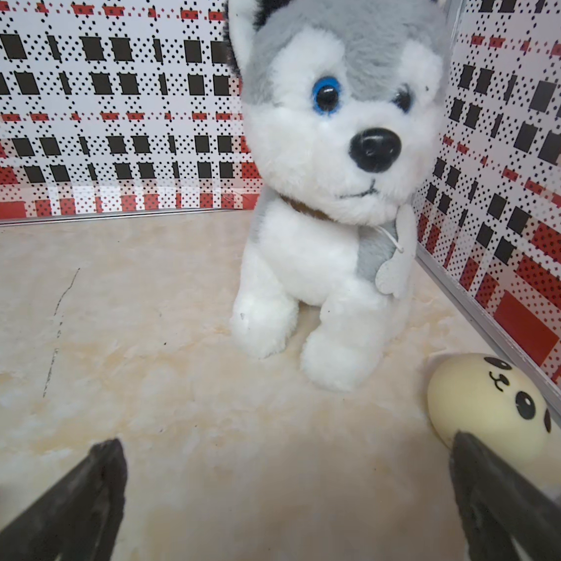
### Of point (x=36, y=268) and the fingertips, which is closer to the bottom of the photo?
the fingertips

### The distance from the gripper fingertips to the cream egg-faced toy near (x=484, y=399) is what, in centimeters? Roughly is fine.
16

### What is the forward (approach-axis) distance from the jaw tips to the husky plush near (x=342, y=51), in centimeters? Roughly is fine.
11

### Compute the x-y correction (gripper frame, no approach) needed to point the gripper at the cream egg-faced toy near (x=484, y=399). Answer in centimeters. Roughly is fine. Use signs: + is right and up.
[12, -6]

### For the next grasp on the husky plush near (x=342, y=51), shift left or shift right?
right

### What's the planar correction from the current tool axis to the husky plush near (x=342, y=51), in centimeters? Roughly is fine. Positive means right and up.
[2, 10]

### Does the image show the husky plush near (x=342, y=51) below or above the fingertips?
above

